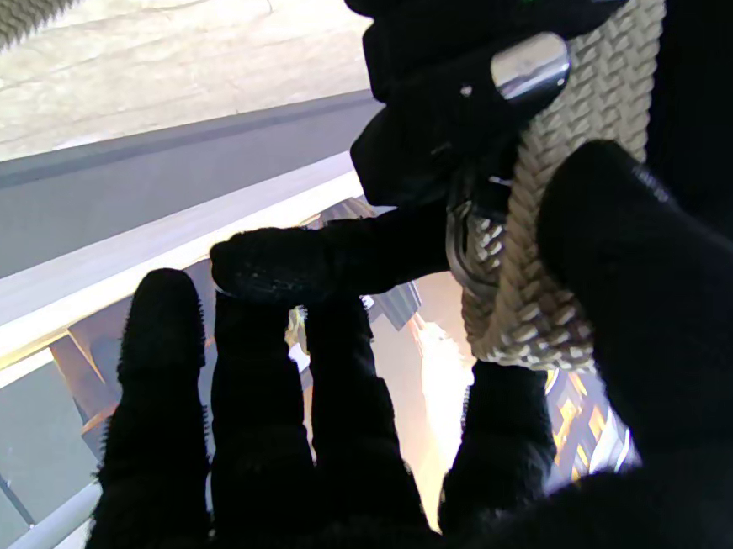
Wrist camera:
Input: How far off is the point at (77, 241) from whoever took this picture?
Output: Roughly 36.2 cm.
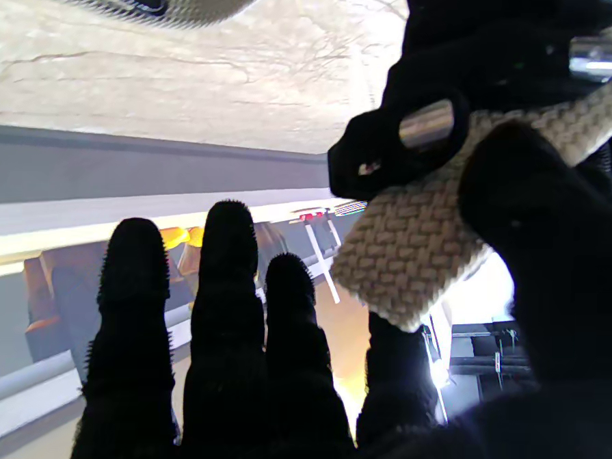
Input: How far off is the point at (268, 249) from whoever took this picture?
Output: Roughly 68.6 cm.
